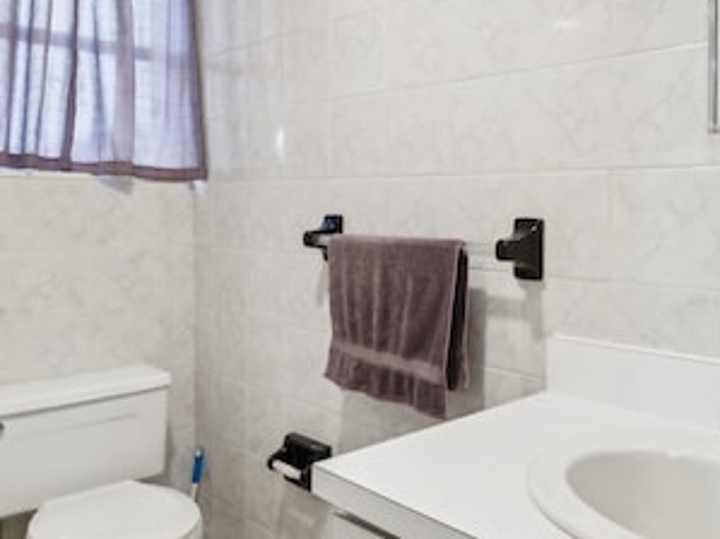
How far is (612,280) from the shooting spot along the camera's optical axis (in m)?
1.21

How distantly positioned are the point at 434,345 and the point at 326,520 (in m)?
0.76

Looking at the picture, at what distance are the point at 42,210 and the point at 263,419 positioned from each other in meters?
0.88

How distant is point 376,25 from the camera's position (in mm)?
1635

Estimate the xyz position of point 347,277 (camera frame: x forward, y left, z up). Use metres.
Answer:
(1.61, 0.02, -0.01)

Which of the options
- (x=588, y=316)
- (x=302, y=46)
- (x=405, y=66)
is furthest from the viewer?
(x=302, y=46)

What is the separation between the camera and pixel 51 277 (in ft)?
7.16

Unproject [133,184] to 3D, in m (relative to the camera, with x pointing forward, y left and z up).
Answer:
(2.30, 0.70, 0.28)

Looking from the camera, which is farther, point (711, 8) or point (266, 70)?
point (266, 70)

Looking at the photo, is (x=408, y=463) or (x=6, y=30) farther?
(x=6, y=30)

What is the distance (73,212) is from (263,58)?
2.40ft

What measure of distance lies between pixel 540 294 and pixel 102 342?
147 cm

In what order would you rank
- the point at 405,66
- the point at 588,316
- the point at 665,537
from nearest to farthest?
1. the point at 665,537
2. the point at 588,316
3. the point at 405,66

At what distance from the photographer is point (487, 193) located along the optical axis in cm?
142

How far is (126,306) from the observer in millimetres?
2320

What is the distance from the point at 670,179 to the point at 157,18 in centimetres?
178

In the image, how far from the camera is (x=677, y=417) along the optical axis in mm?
1115

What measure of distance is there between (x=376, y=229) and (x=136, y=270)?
98 centimetres

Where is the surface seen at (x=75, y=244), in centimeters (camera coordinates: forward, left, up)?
(221, 83, 9)

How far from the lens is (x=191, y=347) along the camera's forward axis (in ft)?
8.08

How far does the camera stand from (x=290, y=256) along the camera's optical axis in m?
2.00

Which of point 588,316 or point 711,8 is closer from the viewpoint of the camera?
point 711,8

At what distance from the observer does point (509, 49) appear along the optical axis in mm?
1341
